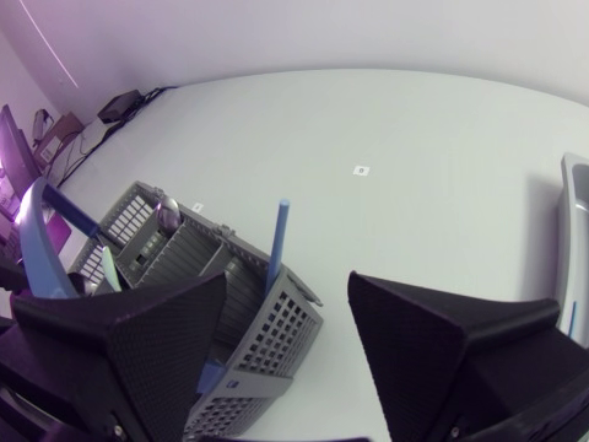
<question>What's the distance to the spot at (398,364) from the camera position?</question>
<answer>About 0.072 m.</answer>
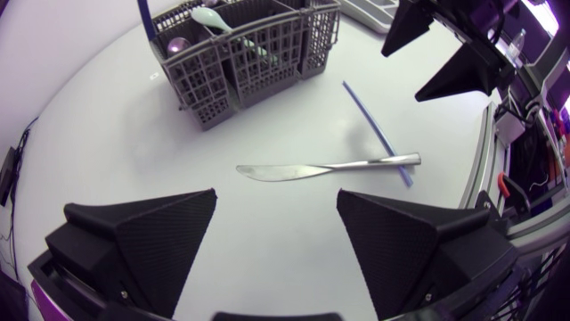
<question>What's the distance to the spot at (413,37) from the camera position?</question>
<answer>About 0.174 m.</answer>
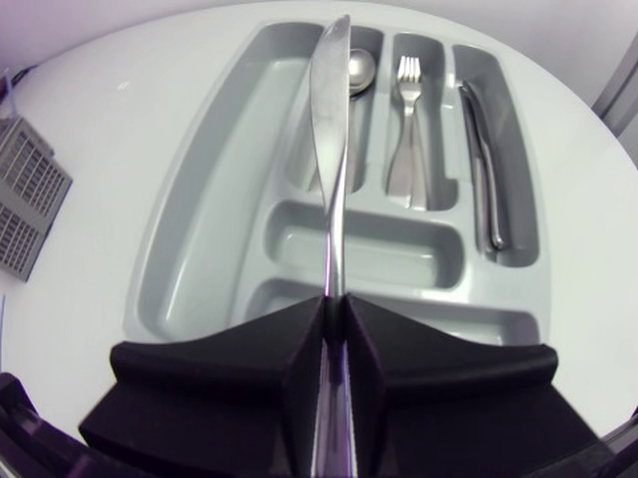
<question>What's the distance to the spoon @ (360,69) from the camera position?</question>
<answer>About 0.285 m.</answer>
